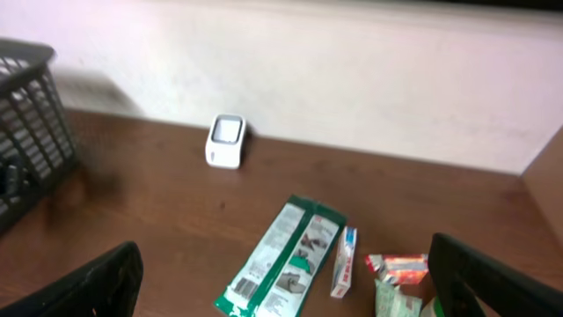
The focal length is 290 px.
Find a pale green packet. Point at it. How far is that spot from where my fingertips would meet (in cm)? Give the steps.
Where the fingertips would meet: pixel (278, 262), depth ~ 9.5 cm
Pale green packet: pixel (266, 291), depth ~ 50.7 cm
Forward = object depth - fingertip depth = 50.7 - 9.5 = 41.2 cm
Right of the fingertips ~ -2.1 cm
Down from the fingertips ~ 20.3 cm
Distance = sqrt(forward**2 + right**2 + down**2) = sqrt(41.2**2 + (-2.1)**2 + 20.3**2) = 46.0 cm
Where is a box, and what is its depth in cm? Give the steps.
Location: (347, 243)
Opposite edges: (339, 298), (348, 227)
Size in pixels = sqrt((348 - 339)**2 + (298 - 227)**2) = 72 px
Actual size ~ 13.0 cm
Depth = focal length * actual size / size in pixels = 290 * 13.0 / 72 = 52.4 cm
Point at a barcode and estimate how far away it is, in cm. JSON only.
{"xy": [244, 289], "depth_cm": 51.0}
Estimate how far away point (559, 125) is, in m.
0.66
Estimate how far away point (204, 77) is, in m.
0.75
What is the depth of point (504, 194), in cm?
72.4
